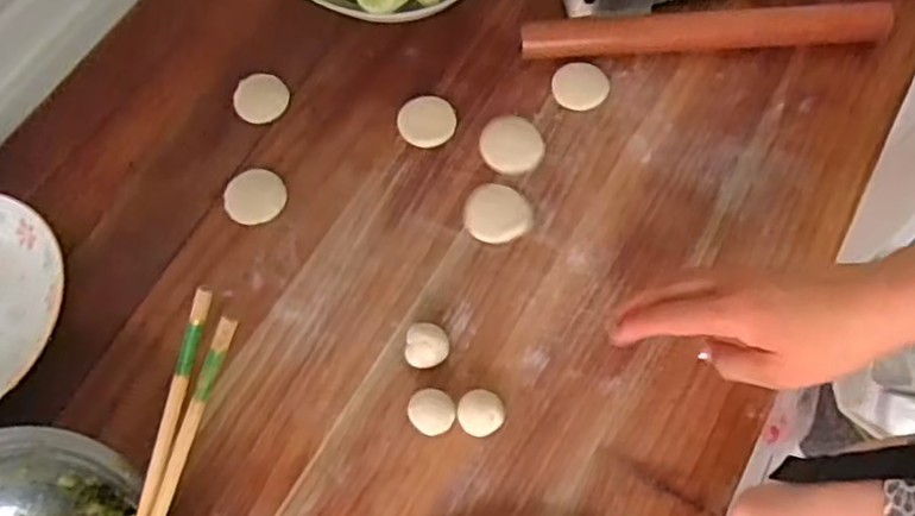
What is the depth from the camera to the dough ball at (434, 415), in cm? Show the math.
Edge pixels: (406, 412), (456, 412)
Real span across the view ≈ 3.2 cm
Apparent span = 456 - 406 = 50 px
Focal length ≈ 770 px
Distance = focal length * real span / apparent span = 770 * 3.2 / 50 = 49.3 cm
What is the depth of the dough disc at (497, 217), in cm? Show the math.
Edge pixels: (462, 213), (533, 213)
Real span across the view ≈ 5.1 cm
Apparent span = 533 - 462 = 71 px
Distance = focal length * real span / apparent span = 770 * 5.1 / 71 = 55.3 cm
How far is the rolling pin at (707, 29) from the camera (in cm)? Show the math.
Edge pixels: (520, 41), (893, 19)
Real span across the view ≈ 29.5 cm
Apparent span = sqrt((893 - 520)^2 + (41 - 19)^2) = 374 px
Distance = focal length * real span / apparent span = 770 * 29.5 / 374 = 60.7 cm
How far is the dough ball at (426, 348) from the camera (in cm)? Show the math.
Edge pixels: (426, 322), (426, 369)
Real span across the view ≈ 3.1 cm
Apparent span = 369 - 322 = 47 px
Distance = focal length * real span / apparent span = 770 * 3.1 / 47 = 50.8 cm
